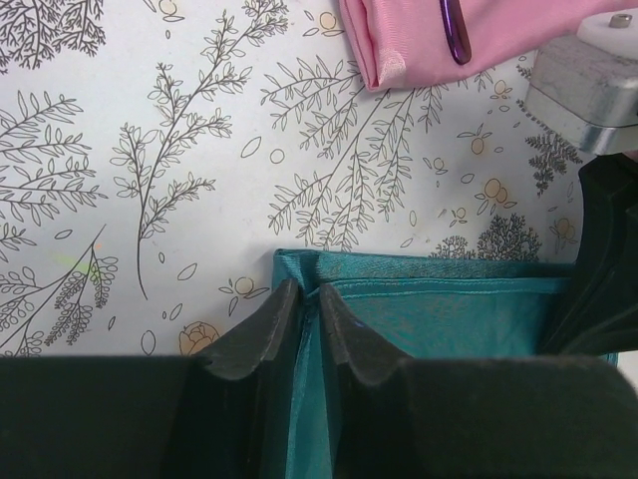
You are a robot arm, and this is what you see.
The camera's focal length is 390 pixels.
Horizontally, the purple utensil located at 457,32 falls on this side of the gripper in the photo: right
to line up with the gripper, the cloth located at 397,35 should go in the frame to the left.
